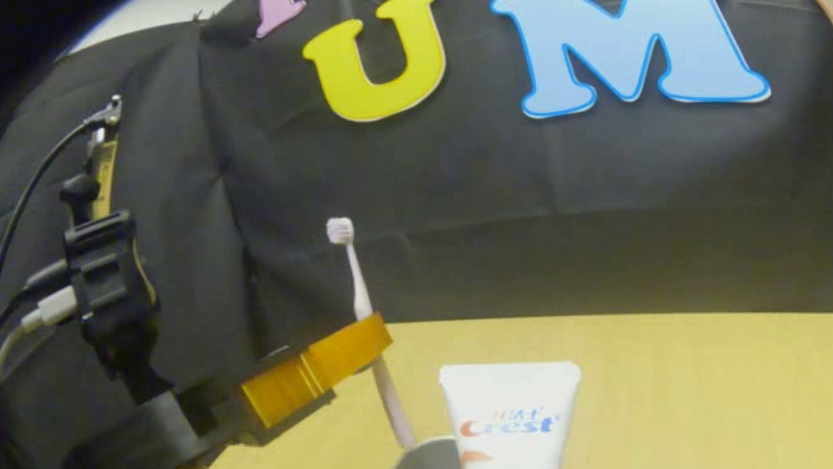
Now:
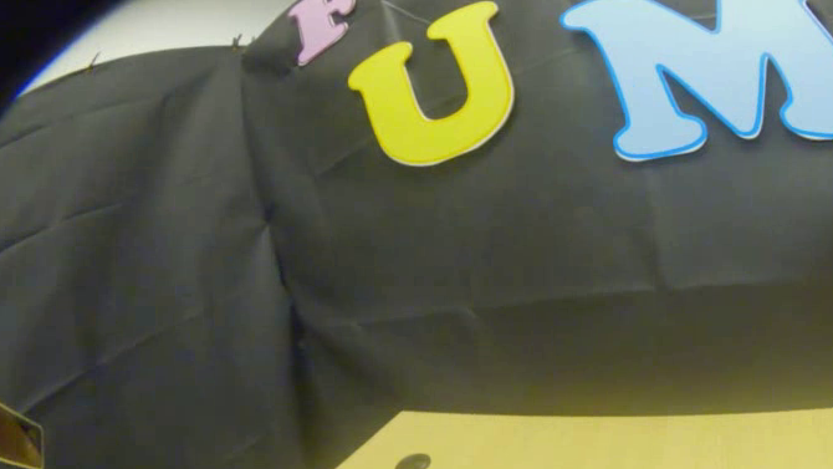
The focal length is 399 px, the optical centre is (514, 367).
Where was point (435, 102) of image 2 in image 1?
[379, 70]
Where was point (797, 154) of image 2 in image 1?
[671, 113]
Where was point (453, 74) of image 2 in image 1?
[396, 47]
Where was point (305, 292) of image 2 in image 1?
[258, 232]
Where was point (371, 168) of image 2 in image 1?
[320, 123]
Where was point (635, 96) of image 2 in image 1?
[542, 68]
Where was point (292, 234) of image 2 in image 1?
[247, 182]
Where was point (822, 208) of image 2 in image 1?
[690, 155]
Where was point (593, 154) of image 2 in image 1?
[506, 113]
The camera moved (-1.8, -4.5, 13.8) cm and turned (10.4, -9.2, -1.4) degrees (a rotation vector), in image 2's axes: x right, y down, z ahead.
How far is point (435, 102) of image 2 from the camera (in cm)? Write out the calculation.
In image 1: (379, 70)
Lens distortion: too large to triangulate
Estimated depth ≈ 47.6 cm
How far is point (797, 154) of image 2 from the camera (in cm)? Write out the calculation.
In image 1: (671, 113)
Lens distortion: too large to triangulate
Estimated depth ≈ 29.3 cm
